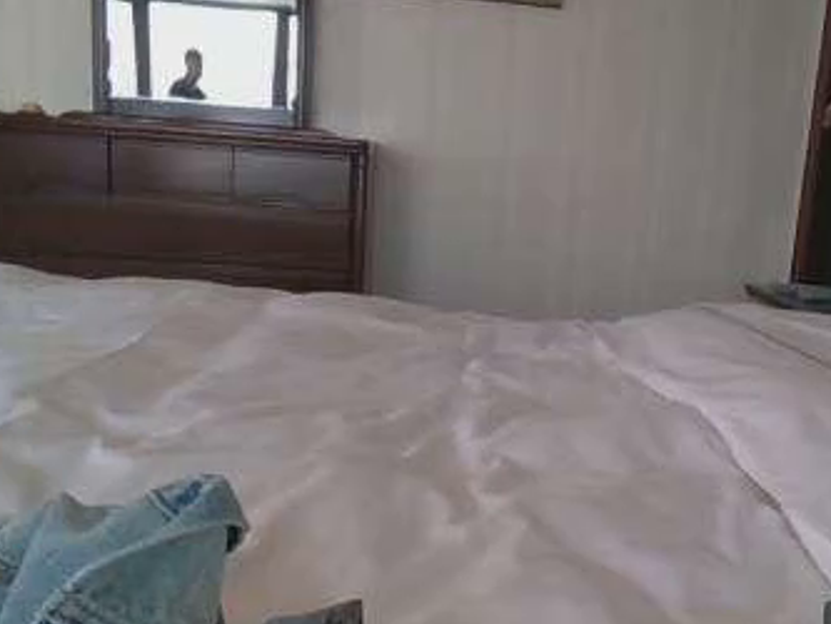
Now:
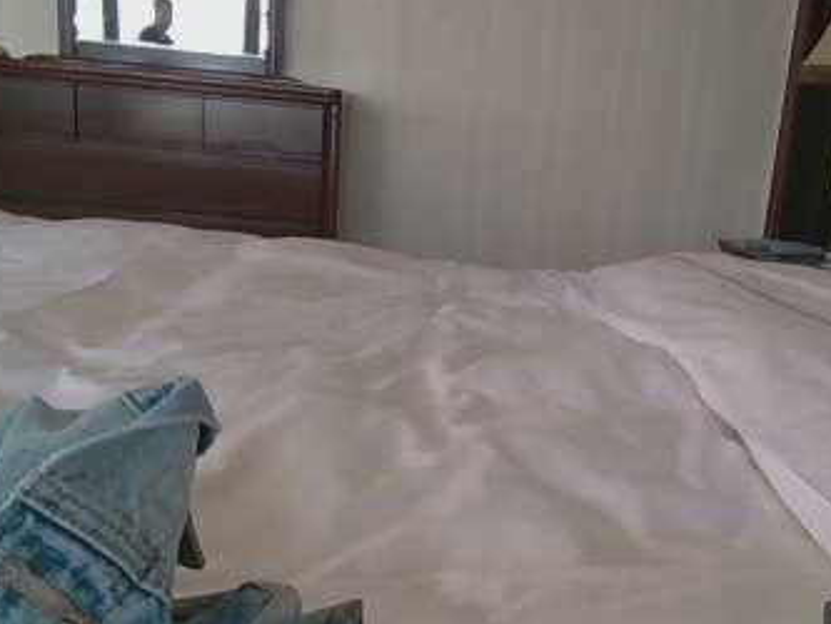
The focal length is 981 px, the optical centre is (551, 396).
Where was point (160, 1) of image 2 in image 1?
[191, 55]
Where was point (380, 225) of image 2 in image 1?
[407, 272]
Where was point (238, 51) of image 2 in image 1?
[267, 103]
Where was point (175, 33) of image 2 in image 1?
[206, 86]
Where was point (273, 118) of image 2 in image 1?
[301, 170]
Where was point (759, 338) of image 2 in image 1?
[793, 397]
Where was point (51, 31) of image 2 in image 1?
[86, 87]
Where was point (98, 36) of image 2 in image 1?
[131, 91]
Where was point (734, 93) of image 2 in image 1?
[758, 136]
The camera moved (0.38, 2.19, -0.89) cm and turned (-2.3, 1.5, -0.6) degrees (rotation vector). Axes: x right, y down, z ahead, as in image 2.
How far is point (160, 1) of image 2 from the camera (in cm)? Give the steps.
Same point in image 1: (191, 55)
Lens distortion: small
Corrected for the turn = (191, 55) rotated by (2.3, -1.5, 0.6) degrees = (160, 2)
Disparity in y = 2 − 1 = 1 px, too small to triangulate
Depth ≈ 320.6 cm
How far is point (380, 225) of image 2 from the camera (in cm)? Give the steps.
Same point in image 1: (407, 272)
Lens distortion: small
Corrected for the turn = (407, 272) rotated by (2.3, -1.5, 0.6) degrees = (381, 229)
Disparity in y = 229 − 225 = 4 px, too small to triangulate
Depth ≈ 352.6 cm
